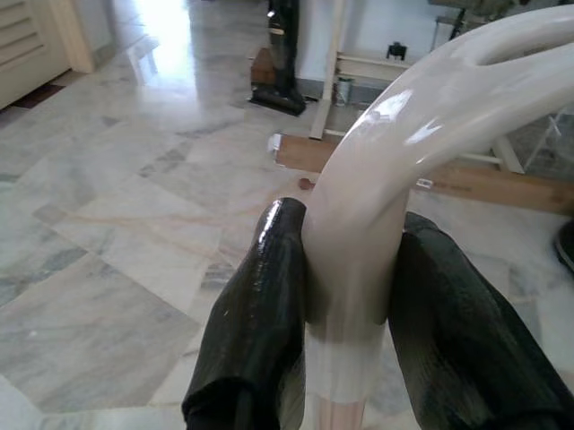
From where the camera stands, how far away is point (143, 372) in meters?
0.744

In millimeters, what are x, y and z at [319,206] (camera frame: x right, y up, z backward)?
(6, 0, -70)

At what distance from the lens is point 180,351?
0.777m

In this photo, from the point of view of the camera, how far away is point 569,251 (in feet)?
3.162

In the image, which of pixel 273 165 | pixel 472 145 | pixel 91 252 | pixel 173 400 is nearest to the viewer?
pixel 472 145

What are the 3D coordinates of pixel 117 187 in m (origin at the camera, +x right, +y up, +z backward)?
(-0.528, 0.065, -1.134)

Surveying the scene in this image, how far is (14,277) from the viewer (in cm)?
88.4

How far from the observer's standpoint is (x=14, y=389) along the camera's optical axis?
28.00 inches

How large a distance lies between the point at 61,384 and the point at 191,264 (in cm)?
36.1

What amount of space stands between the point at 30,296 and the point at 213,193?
1.764 feet

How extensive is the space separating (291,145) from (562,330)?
88.4 centimetres

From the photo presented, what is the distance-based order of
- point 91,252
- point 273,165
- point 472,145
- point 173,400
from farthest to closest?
point 273,165, point 91,252, point 173,400, point 472,145

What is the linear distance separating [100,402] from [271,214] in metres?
0.794

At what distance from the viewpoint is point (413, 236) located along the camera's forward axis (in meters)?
0.076

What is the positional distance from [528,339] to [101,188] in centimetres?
122.9

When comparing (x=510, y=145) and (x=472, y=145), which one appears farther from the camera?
(x=510, y=145)

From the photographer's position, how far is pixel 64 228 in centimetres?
99.5

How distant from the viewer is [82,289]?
0.869 m

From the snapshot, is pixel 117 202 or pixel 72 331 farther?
pixel 117 202

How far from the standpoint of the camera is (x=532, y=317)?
865mm

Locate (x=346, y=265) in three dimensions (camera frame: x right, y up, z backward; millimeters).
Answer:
(12, -11, -71)

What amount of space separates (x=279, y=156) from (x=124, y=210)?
0.522 m
